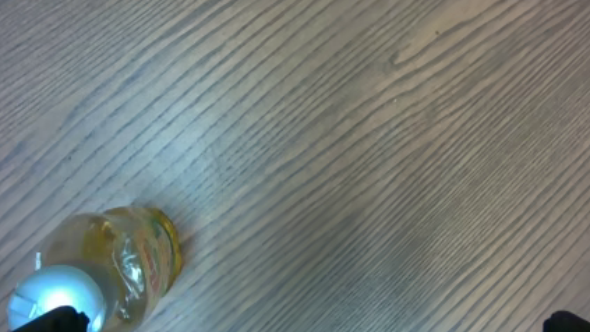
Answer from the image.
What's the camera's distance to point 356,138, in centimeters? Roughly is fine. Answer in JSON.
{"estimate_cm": 34}
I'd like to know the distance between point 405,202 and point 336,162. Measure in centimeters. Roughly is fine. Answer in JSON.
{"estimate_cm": 6}
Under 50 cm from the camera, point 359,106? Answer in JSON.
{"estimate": true}
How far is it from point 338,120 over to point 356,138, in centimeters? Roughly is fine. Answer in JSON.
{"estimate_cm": 2}
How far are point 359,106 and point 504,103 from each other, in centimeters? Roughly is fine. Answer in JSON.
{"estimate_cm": 12}
